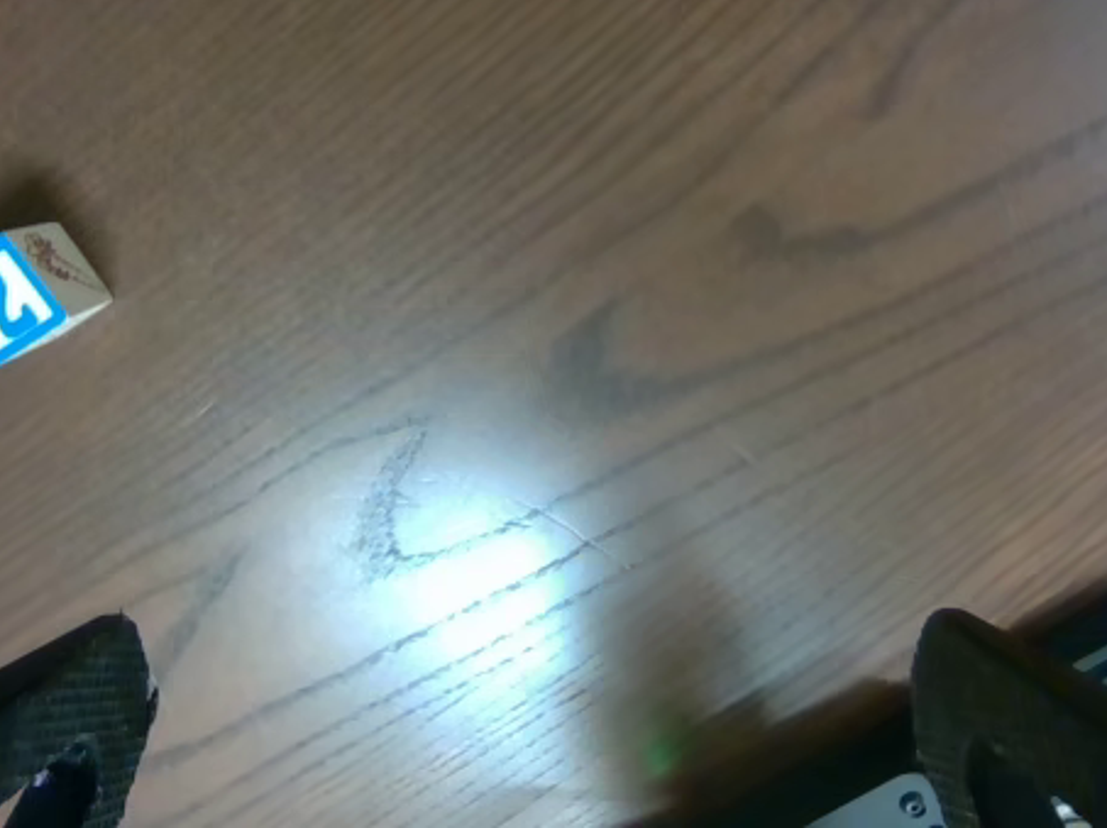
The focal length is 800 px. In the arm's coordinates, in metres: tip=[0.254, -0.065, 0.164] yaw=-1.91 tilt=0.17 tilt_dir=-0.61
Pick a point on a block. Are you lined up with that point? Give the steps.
Block: at (23, 289)
Where the gripper would land: (496, 352)
Error right in the picture ≈ -0.136 m
Error up in the picture ≈ 0.026 m
Picture right, in the arm's axes = (cos(yaw), sin(yaw)) = (cos(-1.91), sin(-1.91)) = (-0.333, -0.943)
Picture up, in the arm's axes = (-sin(yaw), cos(yaw)) = (0.943, -0.333)
Move = error right × picture right + error up × picture up = -0.136 × (-0.333, -0.943) + 0.026 × (0.943, -0.333) = (0.070, 0.120) m
New position = tip + move = (0.254, -0.065) + (0.070, 0.120) = (0.324, 0.055) m
Distance to move = √(0.070² + 0.120²) = 0.139 m
Lined up (within 0.02 m)? 0.139 ≥ 0.02, so no
